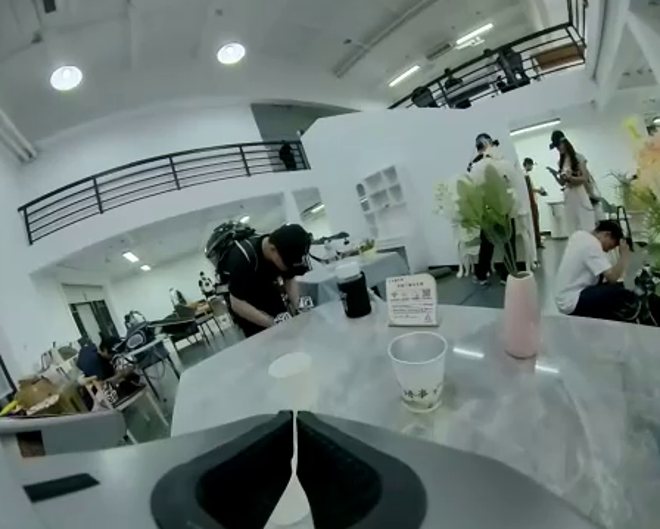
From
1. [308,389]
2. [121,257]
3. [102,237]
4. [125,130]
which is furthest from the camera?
[121,257]

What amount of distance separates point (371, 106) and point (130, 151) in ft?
19.733

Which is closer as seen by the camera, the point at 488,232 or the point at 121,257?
the point at 488,232

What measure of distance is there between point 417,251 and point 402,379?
143.59 inches

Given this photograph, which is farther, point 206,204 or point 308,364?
point 206,204

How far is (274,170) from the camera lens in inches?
189.39

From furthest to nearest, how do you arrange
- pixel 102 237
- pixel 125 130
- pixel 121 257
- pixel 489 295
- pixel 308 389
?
pixel 121 257 > pixel 125 130 > pixel 102 237 > pixel 489 295 > pixel 308 389

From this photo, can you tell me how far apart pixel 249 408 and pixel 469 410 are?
34.1cm

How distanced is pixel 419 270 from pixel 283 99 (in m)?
5.038

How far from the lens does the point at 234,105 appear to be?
448.4cm

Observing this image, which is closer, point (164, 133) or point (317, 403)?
point (317, 403)

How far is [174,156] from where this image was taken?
11.796ft

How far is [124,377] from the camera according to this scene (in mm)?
1107

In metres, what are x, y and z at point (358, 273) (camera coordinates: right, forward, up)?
(0.084, 0.651, -0.025)

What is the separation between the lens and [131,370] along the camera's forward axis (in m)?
1.238

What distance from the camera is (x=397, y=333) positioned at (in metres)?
0.481

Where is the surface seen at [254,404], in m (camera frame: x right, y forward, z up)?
(-0.132, 0.331, -0.248)

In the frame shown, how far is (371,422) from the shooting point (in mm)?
246

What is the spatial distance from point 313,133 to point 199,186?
2.652 metres

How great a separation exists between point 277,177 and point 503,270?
4.366 metres

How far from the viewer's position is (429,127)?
3120 mm

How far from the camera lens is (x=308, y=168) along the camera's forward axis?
17.096ft

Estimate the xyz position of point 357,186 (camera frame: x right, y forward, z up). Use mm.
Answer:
(526, 4237, 1475)
